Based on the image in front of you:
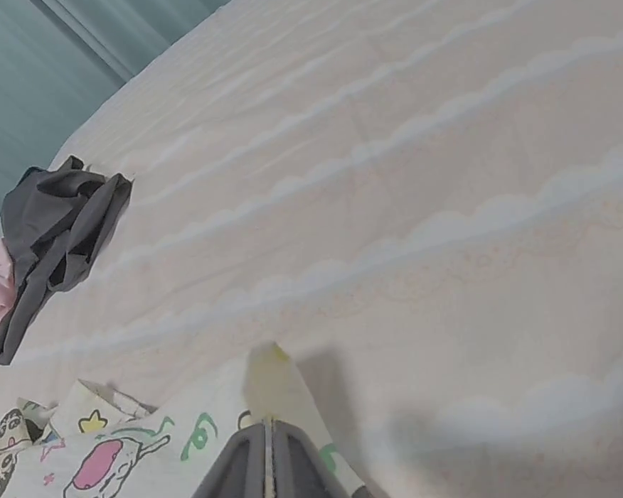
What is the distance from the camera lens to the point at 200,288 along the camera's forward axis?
0.730 feet

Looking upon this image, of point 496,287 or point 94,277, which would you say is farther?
point 94,277

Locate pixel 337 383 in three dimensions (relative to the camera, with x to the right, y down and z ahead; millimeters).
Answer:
(11, 53, 142)

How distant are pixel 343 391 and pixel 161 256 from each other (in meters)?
0.190

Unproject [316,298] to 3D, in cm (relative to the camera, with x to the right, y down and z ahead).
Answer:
(0.3, 2.3, 17.1)

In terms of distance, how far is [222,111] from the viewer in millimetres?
377

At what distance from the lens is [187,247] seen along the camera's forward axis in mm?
257

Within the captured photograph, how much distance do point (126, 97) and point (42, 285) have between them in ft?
2.494

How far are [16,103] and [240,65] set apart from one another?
67.40 inches

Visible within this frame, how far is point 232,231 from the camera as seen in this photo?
238 mm

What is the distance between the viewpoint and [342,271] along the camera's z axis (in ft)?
0.565

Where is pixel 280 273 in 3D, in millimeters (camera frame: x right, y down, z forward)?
(-16, 13, 192)

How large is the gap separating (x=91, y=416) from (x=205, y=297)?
104mm

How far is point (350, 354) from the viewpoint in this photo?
146mm

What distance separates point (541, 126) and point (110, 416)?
0.275m

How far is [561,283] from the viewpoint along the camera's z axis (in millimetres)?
118

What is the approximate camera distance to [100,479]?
120mm

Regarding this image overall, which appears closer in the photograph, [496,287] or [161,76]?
[496,287]

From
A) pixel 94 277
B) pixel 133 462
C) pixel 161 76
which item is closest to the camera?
pixel 133 462

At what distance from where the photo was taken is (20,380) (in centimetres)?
30.4

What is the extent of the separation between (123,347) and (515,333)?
9.17 inches

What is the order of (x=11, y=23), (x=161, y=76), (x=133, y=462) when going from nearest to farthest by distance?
(x=133, y=462) → (x=161, y=76) → (x=11, y=23)

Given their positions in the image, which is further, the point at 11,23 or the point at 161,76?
the point at 11,23
